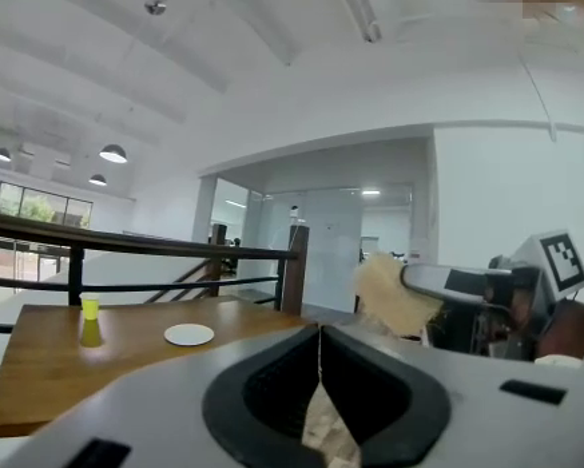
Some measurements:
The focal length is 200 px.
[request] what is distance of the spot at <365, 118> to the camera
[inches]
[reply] 64.4 in
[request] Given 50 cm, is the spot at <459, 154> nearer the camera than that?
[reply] No
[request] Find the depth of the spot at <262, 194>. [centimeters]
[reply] 497.1 cm
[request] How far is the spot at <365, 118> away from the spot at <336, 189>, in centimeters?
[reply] 227.4 cm
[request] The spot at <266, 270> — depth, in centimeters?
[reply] 434.5 cm
